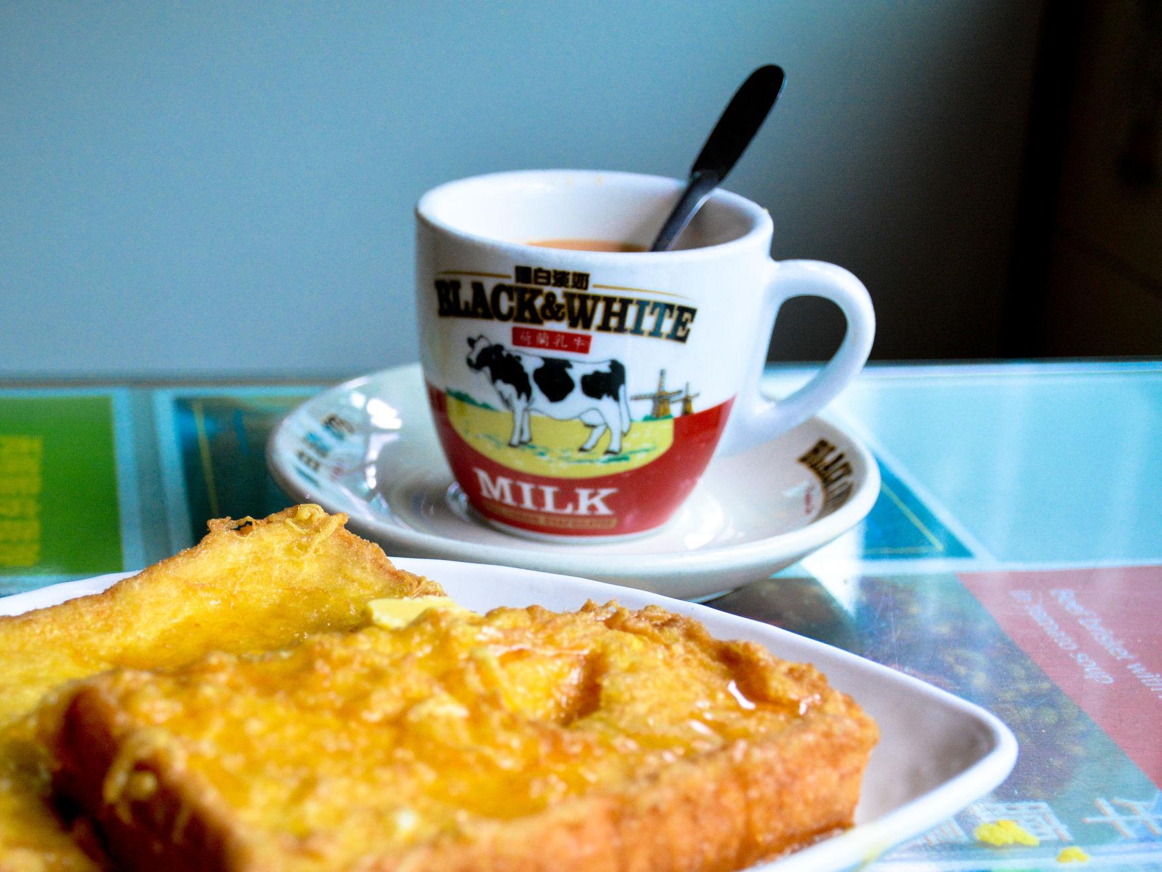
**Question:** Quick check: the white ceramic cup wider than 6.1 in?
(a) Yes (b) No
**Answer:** b

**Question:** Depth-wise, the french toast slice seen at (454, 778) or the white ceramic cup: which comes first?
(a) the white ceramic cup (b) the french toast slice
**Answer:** b

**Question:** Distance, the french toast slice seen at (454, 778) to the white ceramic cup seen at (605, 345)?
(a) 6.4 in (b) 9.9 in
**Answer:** a

